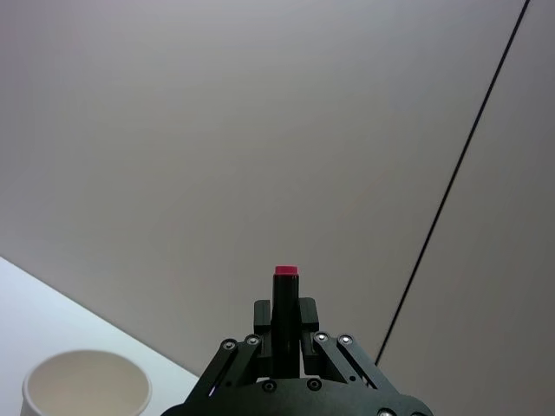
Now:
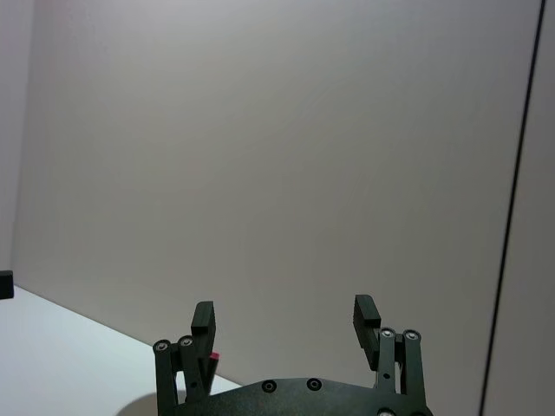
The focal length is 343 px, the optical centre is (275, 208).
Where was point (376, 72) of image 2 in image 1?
[355, 89]
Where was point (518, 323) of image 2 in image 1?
[414, 341]
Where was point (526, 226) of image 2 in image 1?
[442, 263]
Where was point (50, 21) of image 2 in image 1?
out of view
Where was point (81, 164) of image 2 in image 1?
[28, 89]
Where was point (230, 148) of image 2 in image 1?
[197, 120]
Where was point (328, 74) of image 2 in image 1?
[310, 77]
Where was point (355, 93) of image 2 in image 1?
[331, 103]
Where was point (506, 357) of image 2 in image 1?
[397, 367]
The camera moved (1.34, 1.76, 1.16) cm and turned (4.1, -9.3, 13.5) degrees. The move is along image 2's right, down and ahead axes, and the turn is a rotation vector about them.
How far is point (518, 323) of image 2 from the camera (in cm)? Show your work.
Match in image 1: (414, 341)
Lens distortion: small
Without the rotation = (414, 341) rotated by (-4.1, 9.3, -13.5) degrees = (524, 336)
Shift in y = 336 − 323 = 13 px
Pixels from centre = 336 − 208 = 128 px
Depth = (focal length × move down − pixels from centre × move ahead) ÷ shift = (343 × 1.76 − 128 × 1.16) ÷ 13 = (603.68 − 148.48) ÷ 13 = 455.2 ÷ 13 = 35.0 cm
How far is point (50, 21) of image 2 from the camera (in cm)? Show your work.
Match in image 1: out of view, so can't triangulate
Depth ≈ 76.7 cm
